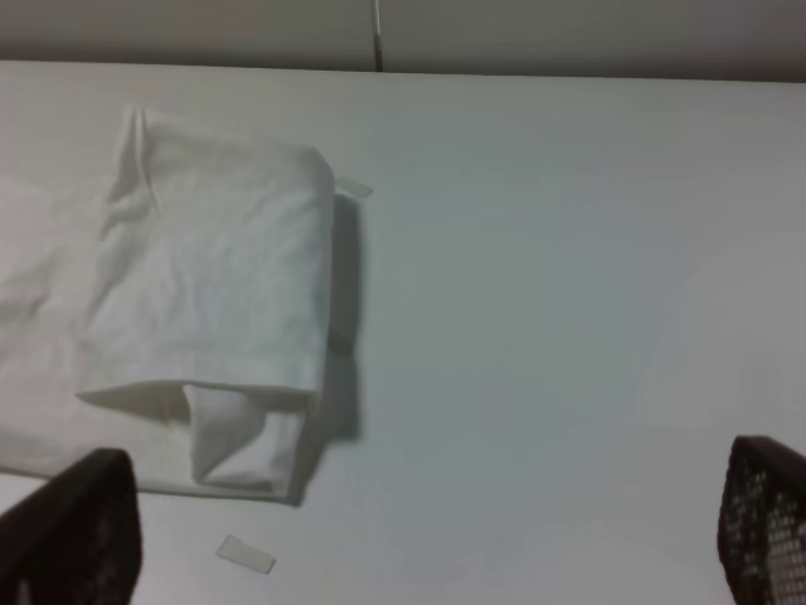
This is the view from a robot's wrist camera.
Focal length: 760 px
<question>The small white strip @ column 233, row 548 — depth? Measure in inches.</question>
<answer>14.7 inches</answer>
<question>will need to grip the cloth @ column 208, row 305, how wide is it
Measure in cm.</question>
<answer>14.7 centimeters</answer>
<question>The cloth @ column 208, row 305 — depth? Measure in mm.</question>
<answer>442 millimeters</answer>
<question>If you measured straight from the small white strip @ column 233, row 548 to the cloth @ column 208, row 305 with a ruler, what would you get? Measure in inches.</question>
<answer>5.5 inches</answer>
